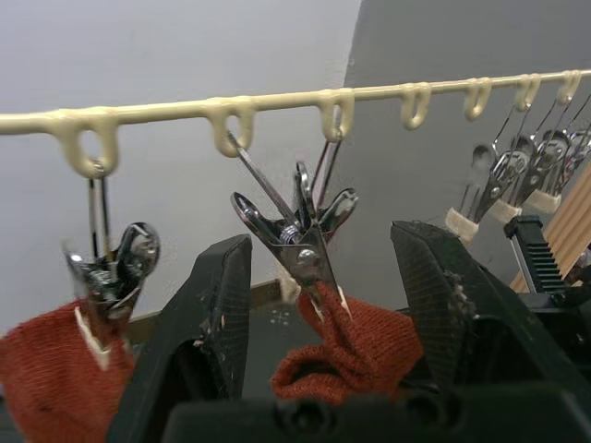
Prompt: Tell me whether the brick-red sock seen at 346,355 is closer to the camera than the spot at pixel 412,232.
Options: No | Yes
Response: No

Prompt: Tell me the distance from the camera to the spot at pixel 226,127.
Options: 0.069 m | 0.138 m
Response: 0.138 m

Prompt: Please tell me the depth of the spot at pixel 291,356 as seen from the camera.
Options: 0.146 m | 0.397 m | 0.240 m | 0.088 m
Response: 0.146 m

